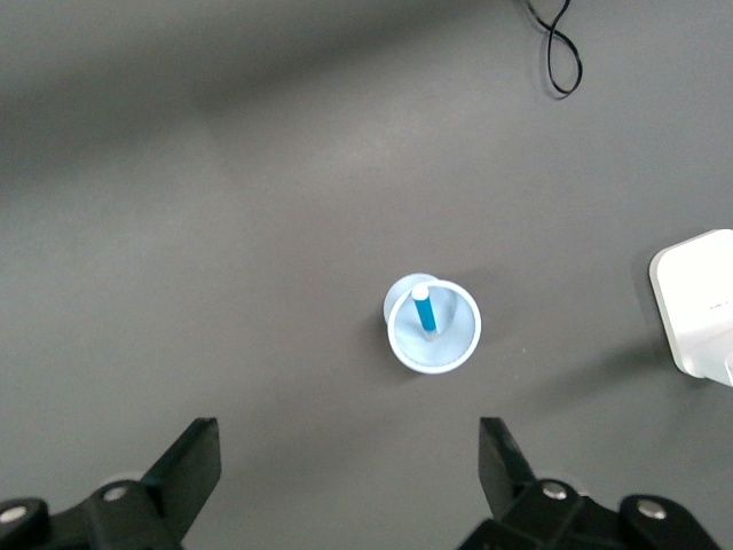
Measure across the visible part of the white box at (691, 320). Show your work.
Real size: about 16.6 cm
Edges: (691, 238), (691, 375)
Apparent size = 375 - 238 = 137 px
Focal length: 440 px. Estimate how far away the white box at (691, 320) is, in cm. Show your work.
Depth = focal length * real size / apparent size = 440 * 16.6 / 137 = 53.3 cm
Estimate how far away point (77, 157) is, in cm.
47.3
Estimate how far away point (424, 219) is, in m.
0.510
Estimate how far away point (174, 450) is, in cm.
12.7
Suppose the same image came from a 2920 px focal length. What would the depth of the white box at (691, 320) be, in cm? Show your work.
Depth = focal length * real size / apparent size = 2920 * 16.6 / 137 = 353.8 cm
